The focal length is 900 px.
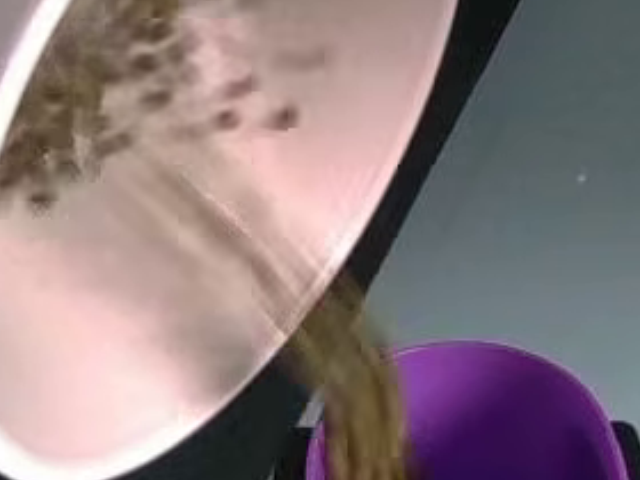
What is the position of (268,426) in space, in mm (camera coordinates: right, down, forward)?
(-26, 98, 499)

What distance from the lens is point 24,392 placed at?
6.34 inches

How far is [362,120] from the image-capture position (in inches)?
8.49

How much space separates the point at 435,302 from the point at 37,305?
0.652 metres

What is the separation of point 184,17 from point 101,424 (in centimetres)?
9.6

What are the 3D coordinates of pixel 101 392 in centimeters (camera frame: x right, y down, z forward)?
(-4.1, 2.8, 17.9)

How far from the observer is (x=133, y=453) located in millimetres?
172

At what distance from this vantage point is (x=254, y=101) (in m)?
0.220

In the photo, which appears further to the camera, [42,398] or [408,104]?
[408,104]

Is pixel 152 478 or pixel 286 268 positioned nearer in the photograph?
pixel 286 268

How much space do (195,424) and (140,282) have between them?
0.115 ft

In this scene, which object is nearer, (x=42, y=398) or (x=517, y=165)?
(x=42, y=398)

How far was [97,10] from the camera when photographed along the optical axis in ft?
0.645

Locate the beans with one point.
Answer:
(355, 414)

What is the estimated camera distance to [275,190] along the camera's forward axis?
21.9 centimetres

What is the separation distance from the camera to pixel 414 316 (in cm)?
82.3

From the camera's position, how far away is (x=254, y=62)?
0.717 feet
